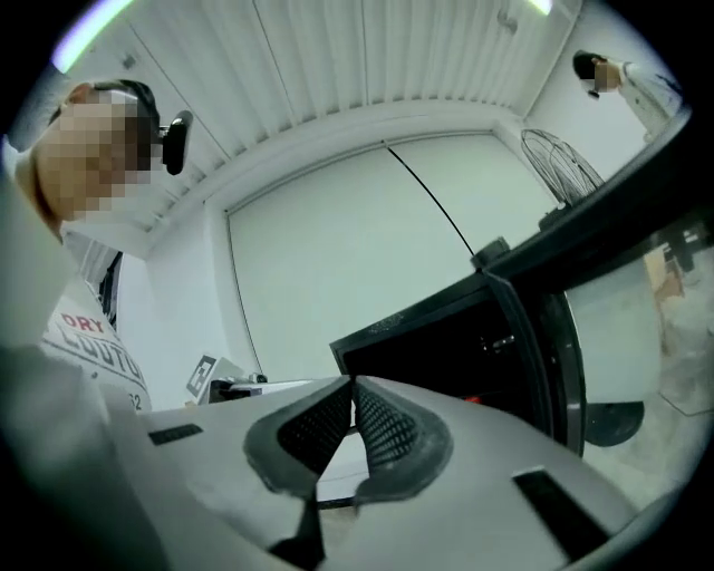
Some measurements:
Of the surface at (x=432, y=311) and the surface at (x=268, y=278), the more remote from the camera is the surface at (x=268, y=278).
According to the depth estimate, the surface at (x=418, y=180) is 49.4 in from the camera.
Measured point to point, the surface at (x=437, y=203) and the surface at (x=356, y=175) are 28.6 in apart.
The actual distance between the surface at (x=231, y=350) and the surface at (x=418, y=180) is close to 76.7 in.
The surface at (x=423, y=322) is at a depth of 8.6 in.
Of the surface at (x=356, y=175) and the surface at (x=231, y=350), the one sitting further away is the surface at (x=356, y=175).
